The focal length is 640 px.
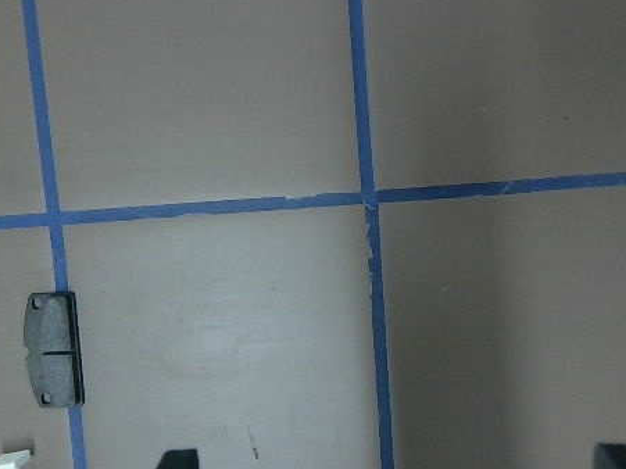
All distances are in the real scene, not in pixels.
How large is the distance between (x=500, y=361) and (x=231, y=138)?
0.879ft

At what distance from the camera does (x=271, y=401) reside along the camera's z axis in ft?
1.657

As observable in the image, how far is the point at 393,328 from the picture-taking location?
0.495m

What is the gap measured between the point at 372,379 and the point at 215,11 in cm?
30.2

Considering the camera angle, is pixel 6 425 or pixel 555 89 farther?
pixel 6 425

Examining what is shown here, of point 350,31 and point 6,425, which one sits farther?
point 6,425

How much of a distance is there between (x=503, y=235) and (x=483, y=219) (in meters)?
0.019

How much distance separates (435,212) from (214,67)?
19.8cm

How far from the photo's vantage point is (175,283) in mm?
499

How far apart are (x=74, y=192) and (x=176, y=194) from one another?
0.255 ft

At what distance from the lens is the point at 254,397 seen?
1.658 ft

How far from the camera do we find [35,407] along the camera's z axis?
515 mm

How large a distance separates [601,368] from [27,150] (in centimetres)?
46.9

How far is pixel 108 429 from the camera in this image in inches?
20.22

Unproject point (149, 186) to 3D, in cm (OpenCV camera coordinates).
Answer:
(-12.3, -3.6, 49.3)

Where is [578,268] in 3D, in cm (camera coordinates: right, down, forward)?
(20.2, 2.6, 48.4)

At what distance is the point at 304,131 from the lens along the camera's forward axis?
483 millimetres

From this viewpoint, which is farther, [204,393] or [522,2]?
[204,393]

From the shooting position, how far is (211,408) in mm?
508

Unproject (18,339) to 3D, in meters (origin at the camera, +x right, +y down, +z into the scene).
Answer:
(-0.227, 0.081, 0.510)

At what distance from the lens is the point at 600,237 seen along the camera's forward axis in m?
0.481
